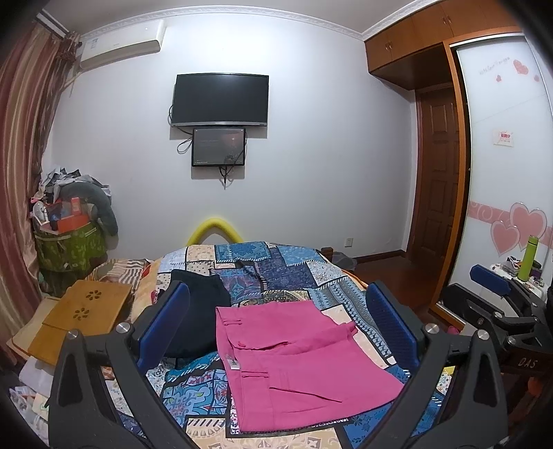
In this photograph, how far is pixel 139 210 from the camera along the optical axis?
1.444 meters

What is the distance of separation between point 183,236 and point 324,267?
1215 mm

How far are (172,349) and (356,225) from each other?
1.957 m

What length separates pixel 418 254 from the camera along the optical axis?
2026 mm

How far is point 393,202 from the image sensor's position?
211.1cm

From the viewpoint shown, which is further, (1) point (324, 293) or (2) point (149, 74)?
(2) point (149, 74)

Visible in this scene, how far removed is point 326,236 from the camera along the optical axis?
6.420 feet

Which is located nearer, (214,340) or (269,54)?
(214,340)

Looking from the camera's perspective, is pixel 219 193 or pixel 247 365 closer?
pixel 247 365

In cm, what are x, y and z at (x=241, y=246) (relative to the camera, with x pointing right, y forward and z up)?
(-17.4, 101.6, -11.5)

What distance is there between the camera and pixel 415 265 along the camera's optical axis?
6.683 feet

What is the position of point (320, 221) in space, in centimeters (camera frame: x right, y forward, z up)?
(38.4, 189.7, 1.6)

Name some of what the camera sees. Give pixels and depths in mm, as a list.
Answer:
- patchwork bedspread (277, 269): 867 mm
- dark folded garment (200, 311): 535 mm

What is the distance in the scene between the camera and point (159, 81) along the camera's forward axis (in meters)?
1.222

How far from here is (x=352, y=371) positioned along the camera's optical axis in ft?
1.094

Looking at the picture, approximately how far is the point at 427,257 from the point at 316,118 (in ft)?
6.038

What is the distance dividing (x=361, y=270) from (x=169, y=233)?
5.964 ft

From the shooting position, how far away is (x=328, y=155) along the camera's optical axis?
1762 mm
